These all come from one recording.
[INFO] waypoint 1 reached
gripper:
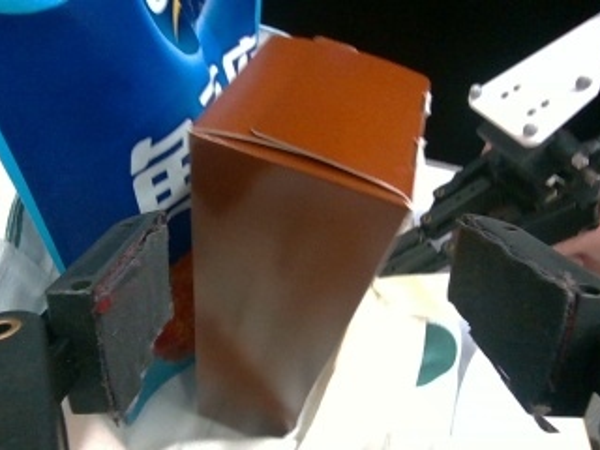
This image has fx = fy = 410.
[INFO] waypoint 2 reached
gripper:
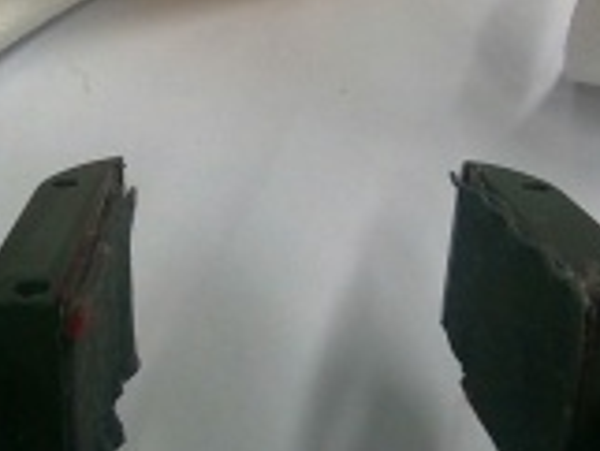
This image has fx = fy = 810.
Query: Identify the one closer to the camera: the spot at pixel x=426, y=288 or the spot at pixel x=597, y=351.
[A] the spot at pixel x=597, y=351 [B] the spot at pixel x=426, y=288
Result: A
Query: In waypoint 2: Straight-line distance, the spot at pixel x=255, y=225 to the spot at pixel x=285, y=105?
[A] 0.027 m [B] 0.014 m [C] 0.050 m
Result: A
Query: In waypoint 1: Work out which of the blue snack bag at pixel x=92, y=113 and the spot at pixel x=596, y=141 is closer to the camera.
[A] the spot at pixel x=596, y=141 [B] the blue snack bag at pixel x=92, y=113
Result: B
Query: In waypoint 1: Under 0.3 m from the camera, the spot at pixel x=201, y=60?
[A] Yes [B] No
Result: A
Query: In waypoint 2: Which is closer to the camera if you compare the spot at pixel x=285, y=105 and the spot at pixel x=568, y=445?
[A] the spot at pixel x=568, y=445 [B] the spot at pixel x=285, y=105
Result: A
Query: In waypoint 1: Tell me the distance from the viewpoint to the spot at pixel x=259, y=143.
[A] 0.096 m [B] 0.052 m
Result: A
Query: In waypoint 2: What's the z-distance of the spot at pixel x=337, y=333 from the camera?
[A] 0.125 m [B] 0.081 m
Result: A
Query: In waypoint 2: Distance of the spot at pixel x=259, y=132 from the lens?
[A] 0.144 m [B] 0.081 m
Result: A
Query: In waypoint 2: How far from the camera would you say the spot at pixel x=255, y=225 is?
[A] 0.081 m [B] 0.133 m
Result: B
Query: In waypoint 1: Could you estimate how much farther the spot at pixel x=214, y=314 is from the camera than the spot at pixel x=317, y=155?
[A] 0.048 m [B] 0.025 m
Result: A
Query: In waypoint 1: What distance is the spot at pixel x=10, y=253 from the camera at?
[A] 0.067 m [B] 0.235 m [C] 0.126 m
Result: C
